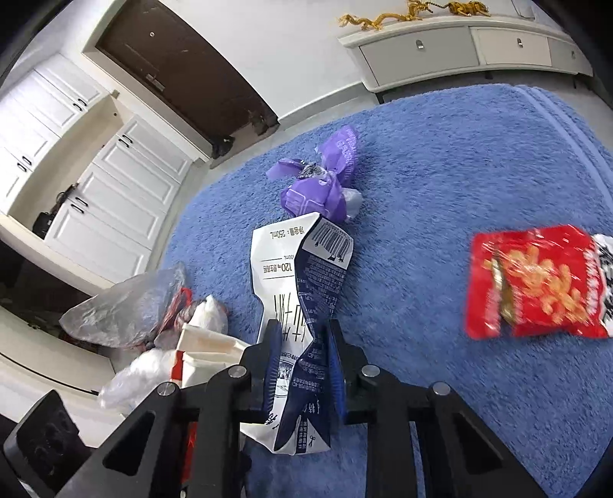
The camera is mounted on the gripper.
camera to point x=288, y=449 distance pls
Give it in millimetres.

86 millimetres or so.

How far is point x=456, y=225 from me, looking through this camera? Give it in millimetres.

Looks like 116 millimetres.

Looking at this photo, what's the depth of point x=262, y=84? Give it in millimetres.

Looks like 1068 millimetres.

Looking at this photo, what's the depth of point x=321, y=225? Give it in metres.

Estimated at 0.132 metres.

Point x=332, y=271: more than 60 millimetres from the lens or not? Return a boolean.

true

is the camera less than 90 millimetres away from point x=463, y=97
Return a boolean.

false

